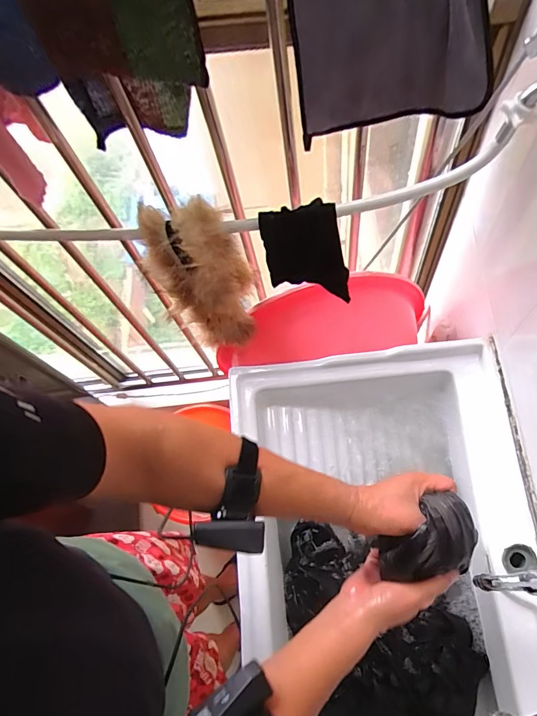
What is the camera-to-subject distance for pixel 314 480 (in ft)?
1.372

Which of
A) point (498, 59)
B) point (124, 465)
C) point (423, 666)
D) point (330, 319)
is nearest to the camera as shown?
point (124, 465)

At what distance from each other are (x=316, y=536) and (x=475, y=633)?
1.117 feet

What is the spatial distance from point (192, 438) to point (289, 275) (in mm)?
415

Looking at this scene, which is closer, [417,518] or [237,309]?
[417,518]

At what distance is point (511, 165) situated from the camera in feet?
2.575

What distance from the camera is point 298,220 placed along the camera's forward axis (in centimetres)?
66.1

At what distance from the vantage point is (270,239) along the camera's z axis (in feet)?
2.233

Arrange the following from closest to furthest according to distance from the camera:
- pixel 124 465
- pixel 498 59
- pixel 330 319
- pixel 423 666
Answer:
pixel 124 465 → pixel 423 666 → pixel 498 59 → pixel 330 319

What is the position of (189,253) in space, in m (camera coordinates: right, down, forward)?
(-0.107, -0.138, 0.690)

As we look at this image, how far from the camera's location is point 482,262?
93.1 cm

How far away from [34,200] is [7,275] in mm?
437

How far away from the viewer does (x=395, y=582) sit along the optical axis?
398 mm

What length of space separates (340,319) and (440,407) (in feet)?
0.943

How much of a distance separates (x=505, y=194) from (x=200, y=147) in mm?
596

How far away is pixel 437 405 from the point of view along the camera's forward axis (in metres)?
0.760

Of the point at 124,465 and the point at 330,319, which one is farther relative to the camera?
the point at 330,319

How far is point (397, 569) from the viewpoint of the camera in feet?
1.299

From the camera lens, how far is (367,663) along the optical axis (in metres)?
0.576

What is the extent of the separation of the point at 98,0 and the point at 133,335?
1.116 m

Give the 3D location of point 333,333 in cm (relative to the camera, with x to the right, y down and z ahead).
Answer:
(15.6, -3.8, 91.1)

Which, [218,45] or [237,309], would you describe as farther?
[237,309]

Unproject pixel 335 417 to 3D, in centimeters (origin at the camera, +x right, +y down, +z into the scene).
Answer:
(14.4, 13.1, 79.9)
